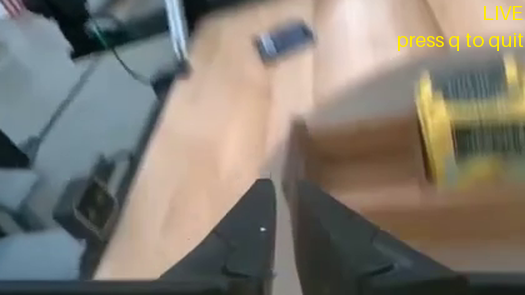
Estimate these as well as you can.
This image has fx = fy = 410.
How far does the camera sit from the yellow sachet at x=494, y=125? 22 centimeters
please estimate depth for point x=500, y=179 23 centimeters
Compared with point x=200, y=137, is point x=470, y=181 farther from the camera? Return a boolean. false
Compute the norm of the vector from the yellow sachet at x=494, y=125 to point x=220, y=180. 24 centimeters
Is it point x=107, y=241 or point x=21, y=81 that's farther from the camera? point x=21, y=81
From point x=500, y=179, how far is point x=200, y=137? 30 centimeters
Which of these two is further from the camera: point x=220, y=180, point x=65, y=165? point x=65, y=165
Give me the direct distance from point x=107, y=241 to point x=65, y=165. 199 centimeters
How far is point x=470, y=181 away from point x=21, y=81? 388 centimeters
